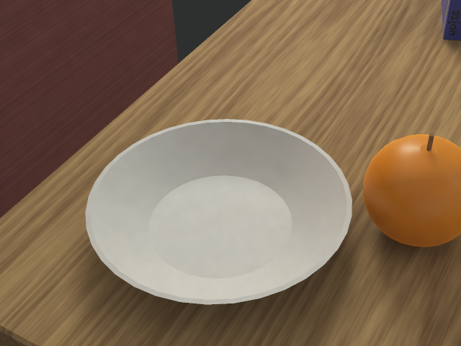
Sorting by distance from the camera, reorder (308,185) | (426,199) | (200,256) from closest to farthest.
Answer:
(426,199) → (200,256) → (308,185)

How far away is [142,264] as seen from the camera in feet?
1.216

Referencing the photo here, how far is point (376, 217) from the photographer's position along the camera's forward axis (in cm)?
37.2

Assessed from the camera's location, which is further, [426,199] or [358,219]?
[358,219]

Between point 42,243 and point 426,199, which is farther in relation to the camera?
point 42,243

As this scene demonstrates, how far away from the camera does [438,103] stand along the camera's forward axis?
1.619ft

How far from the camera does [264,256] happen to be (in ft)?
1.254

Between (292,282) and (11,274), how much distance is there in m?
0.163

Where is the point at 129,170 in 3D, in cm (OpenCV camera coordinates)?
(-6.4, -0.2, 42.2)

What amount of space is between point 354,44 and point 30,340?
354 mm

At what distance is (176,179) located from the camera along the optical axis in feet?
1.418

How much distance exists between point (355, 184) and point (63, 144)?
666 millimetres

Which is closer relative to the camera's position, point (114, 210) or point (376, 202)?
point (376, 202)

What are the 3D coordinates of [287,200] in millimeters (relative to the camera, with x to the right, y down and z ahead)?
(35, 17, 415)

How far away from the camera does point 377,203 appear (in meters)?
0.367

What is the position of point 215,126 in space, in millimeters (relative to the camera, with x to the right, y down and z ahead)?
(-10, -31, 446)

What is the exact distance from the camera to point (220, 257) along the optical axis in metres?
0.383

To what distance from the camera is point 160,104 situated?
507 millimetres

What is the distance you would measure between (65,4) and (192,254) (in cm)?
63.5

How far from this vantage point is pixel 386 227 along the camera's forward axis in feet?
1.212

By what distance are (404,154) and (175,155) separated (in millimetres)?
150

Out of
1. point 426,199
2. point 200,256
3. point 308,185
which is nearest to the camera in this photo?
point 426,199

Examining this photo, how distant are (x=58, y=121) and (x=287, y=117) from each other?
1.887 feet
